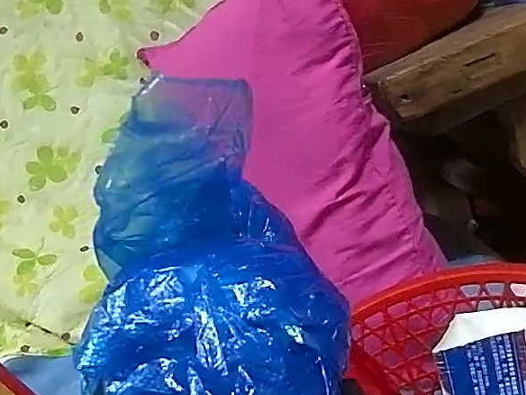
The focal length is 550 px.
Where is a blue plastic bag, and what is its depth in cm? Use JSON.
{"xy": [214, 382], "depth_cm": 9.9}
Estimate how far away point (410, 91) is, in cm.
39.5
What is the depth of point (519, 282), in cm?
31.0
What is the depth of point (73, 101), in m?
1.185
